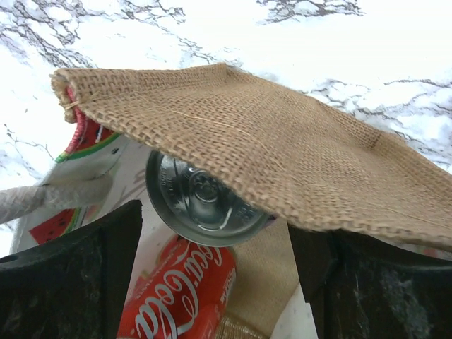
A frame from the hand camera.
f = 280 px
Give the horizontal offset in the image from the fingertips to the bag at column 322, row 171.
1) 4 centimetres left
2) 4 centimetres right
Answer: 2)
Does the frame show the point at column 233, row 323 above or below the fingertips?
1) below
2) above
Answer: 1)
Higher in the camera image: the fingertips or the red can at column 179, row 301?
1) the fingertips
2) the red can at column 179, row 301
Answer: 1)
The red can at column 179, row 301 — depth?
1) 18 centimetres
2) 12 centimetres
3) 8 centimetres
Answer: 1)
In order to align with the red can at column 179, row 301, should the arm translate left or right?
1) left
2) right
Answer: 1)
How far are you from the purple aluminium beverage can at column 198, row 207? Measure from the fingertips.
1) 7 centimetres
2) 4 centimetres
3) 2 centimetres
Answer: 2)
